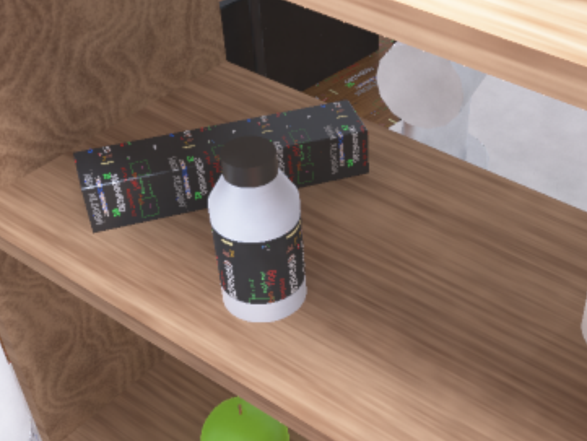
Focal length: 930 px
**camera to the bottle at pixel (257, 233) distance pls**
Approximately 507 mm.

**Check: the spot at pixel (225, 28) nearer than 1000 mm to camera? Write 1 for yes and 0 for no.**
0

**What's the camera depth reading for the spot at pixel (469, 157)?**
Approximately 1067 mm.

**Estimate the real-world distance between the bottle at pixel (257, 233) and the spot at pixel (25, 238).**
Approximately 192 mm.

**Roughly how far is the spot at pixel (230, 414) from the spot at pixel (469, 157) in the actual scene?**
Approximately 472 mm.

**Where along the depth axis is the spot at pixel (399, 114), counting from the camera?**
Approximately 1001 mm.

